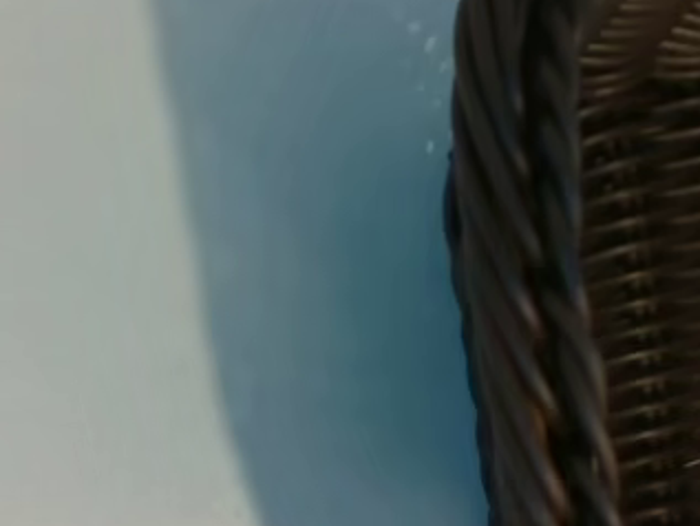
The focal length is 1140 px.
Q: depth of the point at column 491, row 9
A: About 0.140 m.
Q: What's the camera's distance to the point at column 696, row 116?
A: Close to 0.238 m.
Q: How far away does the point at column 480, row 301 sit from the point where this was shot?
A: 0.149 m or so.
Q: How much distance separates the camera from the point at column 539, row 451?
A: Looks like 0.149 m.
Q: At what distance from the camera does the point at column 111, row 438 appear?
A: The camera is 0.228 m from the point at column 111, row 438.
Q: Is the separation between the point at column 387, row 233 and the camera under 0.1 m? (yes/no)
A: No.
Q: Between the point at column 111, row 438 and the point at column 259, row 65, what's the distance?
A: Somewhere around 0.081 m.
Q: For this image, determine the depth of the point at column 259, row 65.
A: Approximately 0.232 m.
